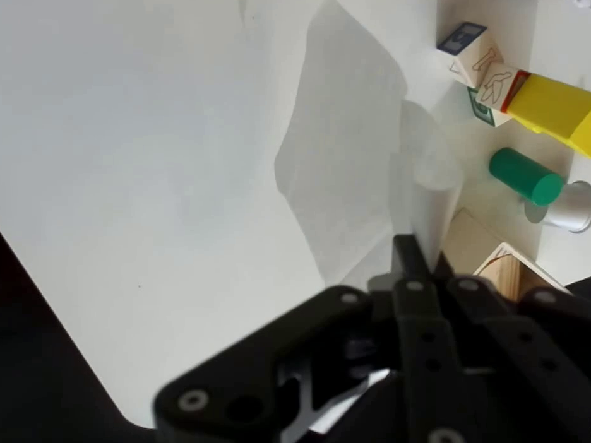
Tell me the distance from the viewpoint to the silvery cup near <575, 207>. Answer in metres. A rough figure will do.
0.39 m, roughly.
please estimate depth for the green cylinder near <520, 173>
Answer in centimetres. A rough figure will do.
It's roughly 37 cm from the lens.
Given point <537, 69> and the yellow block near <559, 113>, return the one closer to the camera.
The yellow block near <559, 113> is nearer the lens.
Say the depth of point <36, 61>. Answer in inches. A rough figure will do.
That's 11 in.
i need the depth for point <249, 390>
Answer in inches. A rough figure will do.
Estimated at 4 in.
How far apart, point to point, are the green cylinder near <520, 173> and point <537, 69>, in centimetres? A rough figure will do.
Around 9 cm, point to point.
